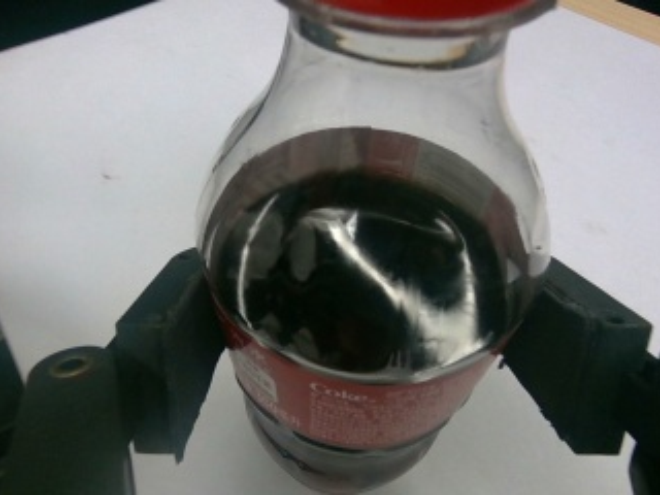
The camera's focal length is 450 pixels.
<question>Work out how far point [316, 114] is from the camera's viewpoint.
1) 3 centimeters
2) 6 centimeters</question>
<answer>2</answer>
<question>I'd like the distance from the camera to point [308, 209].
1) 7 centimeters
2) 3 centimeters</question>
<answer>1</answer>
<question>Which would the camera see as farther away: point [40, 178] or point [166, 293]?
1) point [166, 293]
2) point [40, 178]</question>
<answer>2</answer>
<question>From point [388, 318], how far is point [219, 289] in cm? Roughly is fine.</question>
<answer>3 centimeters.</answer>
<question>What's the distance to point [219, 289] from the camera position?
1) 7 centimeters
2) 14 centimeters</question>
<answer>1</answer>
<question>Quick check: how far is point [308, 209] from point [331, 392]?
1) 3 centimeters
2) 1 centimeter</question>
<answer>1</answer>
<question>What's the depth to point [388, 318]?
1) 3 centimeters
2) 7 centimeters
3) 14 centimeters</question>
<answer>2</answer>
